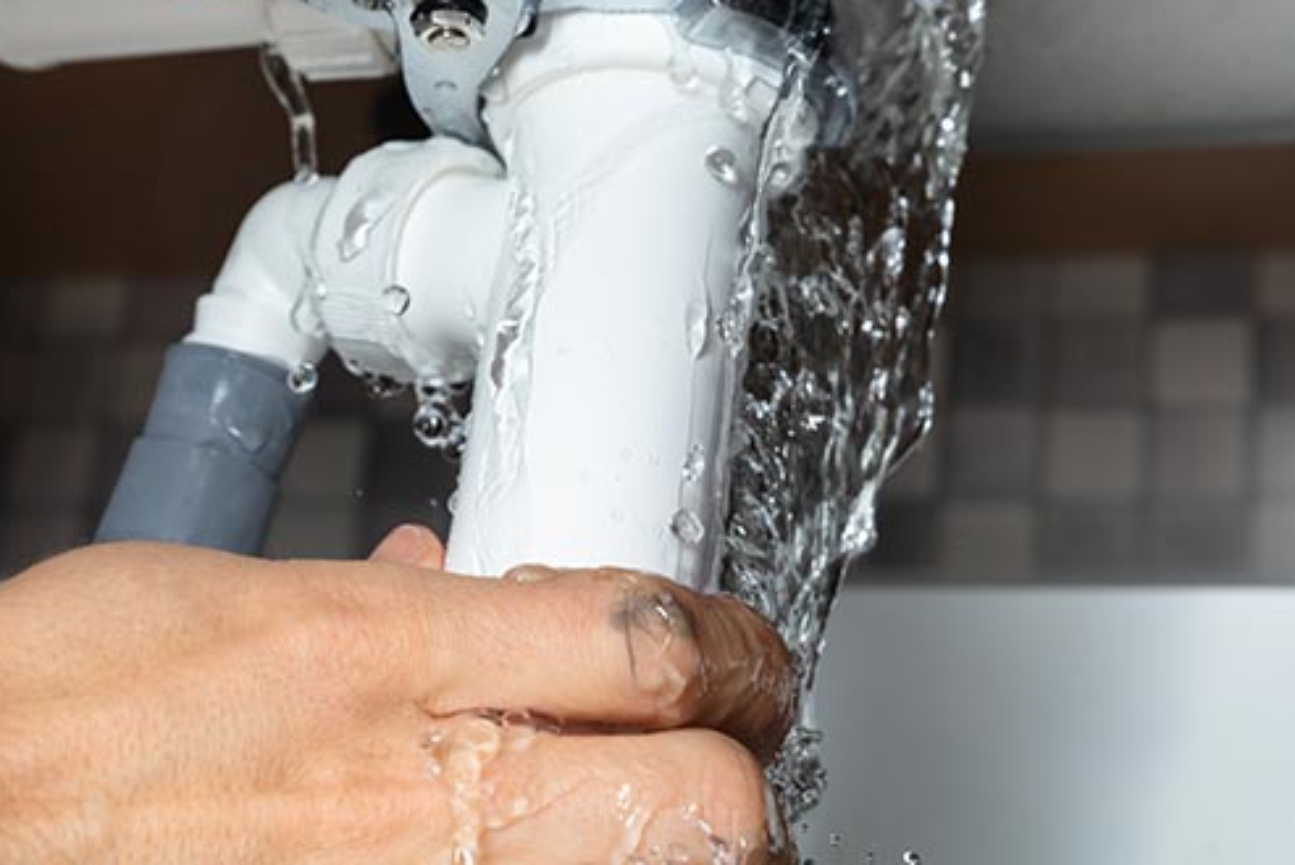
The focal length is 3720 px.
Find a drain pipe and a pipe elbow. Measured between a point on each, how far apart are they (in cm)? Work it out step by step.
Drain pipe: pixel (227, 395), depth ≈ 67.1 cm
Pipe elbow: pixel (269, 280), depth ≈ 67.3 cm
Gap across the image ≈ 2.2 cm
Depth gap = 67.3 − 67.1 = 0.2 cm
Straight-line distance = √(gap across the image² + depth gap²) = √(2.2² + 0.2²) = 2.2 cm
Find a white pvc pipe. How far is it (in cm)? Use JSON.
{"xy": [608, 306], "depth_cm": 58.5}
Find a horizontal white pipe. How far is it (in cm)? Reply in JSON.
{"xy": [411, 258], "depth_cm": 63.0}
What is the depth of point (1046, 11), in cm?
72.7
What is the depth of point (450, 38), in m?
0.61
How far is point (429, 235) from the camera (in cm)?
62.8
